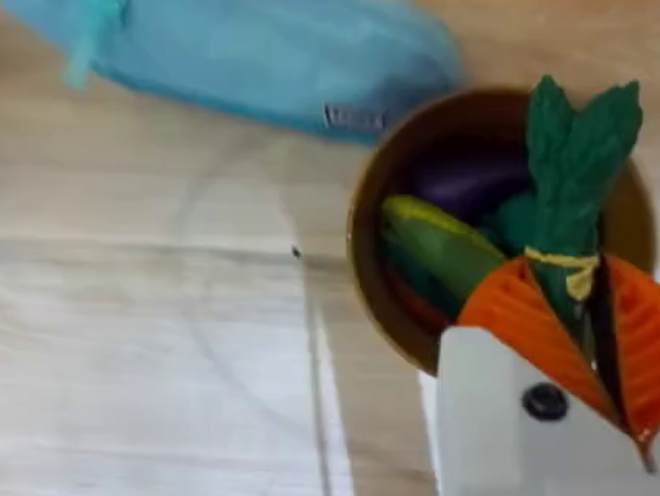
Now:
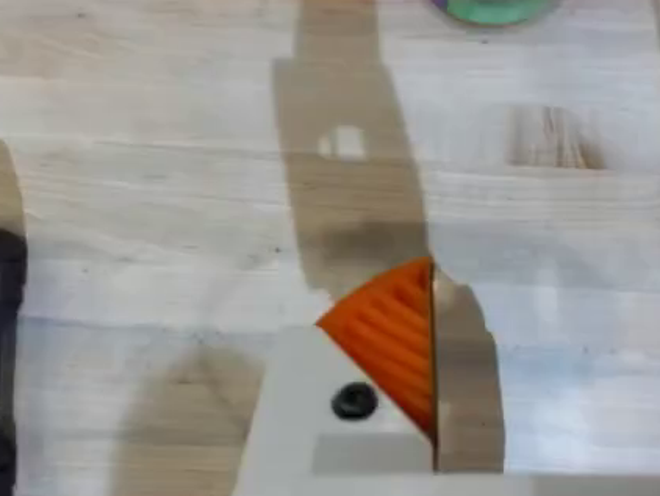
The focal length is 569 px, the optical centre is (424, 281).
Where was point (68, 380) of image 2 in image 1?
out of view
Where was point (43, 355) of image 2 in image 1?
out of view
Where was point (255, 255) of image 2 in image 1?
out of view
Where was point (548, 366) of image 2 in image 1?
out of view
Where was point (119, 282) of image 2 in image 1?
out of view
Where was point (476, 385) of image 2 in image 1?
out of view
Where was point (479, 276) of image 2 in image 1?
out of view
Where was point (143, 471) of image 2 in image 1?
out of view
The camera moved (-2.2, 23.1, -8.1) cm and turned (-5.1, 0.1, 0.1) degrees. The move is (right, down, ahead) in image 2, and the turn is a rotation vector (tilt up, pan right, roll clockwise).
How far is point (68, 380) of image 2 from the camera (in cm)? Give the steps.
Same point in image 1: out of view, so can't triangulate
Depth by eye: about 47.4 cm
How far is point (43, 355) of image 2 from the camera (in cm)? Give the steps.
Same point in image 1: out of view, so can't triangulate
Depth by eye: about 47.1 cm
